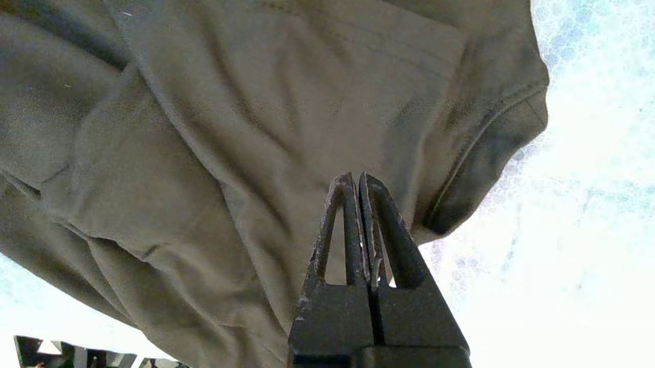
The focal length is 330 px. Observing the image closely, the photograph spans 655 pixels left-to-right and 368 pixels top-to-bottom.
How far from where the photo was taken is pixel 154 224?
0.17m

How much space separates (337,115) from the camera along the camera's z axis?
177mm

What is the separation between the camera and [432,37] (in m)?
0.17

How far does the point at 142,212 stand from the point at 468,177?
17.9 centimetres

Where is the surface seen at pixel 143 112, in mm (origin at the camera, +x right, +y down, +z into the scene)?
(-94, -37, 166)

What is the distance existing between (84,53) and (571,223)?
0.928ft

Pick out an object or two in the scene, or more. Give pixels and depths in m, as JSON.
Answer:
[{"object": "cloth", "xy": [231, 128], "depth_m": 0.171}]

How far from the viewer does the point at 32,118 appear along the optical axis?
16.0 cm

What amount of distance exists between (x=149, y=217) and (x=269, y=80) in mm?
95

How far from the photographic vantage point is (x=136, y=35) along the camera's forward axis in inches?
6.18

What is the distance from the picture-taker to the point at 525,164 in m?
0.19

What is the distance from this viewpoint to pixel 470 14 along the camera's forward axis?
16.3 centimetres

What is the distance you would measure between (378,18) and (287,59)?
0.162ft

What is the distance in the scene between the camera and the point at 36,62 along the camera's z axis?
0.16m

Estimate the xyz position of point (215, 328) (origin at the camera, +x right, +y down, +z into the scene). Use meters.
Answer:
(-0.068, 0.087, 0.197)
